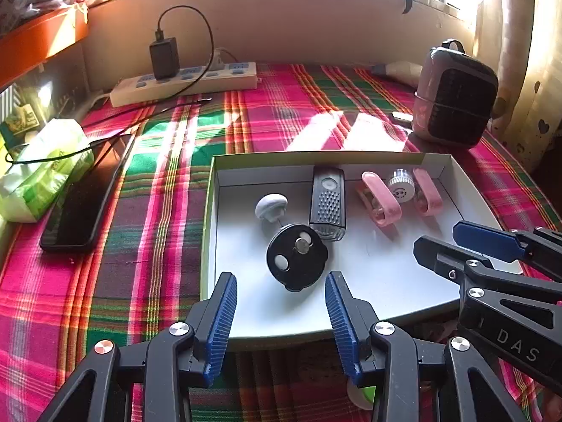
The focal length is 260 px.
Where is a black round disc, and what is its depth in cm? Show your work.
Pixel: (296, 257)
Endpoints: (274, 236), (319, 277)
Size in pixels = √((319 − 274)² + (277 − 236)²) = 61 px
Actual size ≈ 4.1 cm
Depth = focal length × actual size ÷ size in pixels = 260 × 4.1 ÷ 61 = 17.5 cm
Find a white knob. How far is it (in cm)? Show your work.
Pixel: (271, 207)
Endpoints: (266, 221), (276, 193)
Size in pixels = √((276 − 266)² + (221 − 193)²) = 30 px
Actual size ≈ 2.2 cm
Depth = focal length × actual size ÷ size in pixels = 260 × 2.2 ÷ 30 = 19.1 cm
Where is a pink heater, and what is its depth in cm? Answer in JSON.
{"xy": [454, 93], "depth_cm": 24.2}
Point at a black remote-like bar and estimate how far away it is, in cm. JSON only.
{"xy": [326, 202], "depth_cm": 19.3}
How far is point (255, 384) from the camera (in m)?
0.130
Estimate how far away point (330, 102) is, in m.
0.362
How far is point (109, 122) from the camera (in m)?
0.321
